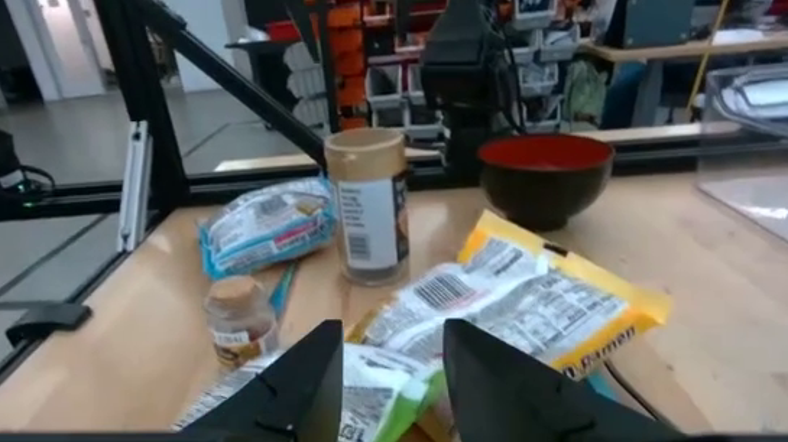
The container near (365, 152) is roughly 49 mm across.
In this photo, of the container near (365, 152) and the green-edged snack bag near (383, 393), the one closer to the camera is the green-edged snack bag.
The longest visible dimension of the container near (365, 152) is 120 mm.
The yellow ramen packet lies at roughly 257 mm from the camera.
